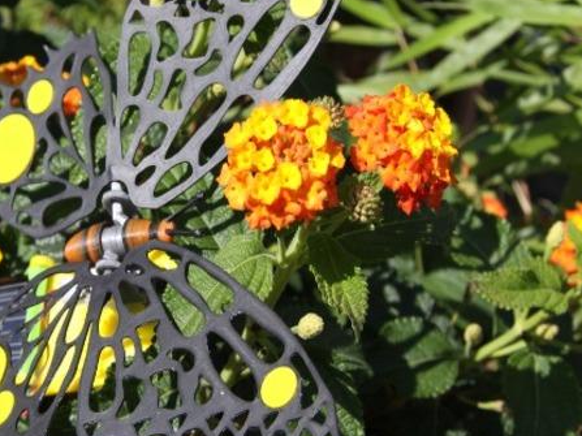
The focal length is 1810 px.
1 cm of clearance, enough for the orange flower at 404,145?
no
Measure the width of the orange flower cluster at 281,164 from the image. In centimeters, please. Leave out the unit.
3.6
